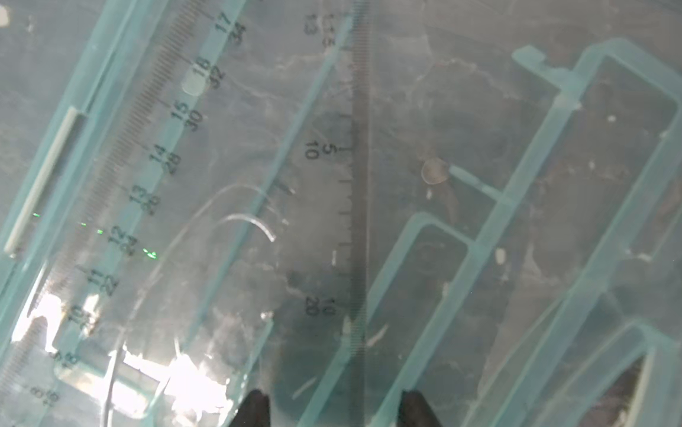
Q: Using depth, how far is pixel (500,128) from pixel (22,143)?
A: ~11.6 cm
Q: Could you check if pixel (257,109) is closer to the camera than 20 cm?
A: yep
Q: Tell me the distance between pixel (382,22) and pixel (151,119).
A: ~5.9 cm
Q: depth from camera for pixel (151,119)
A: ~9.4 cm
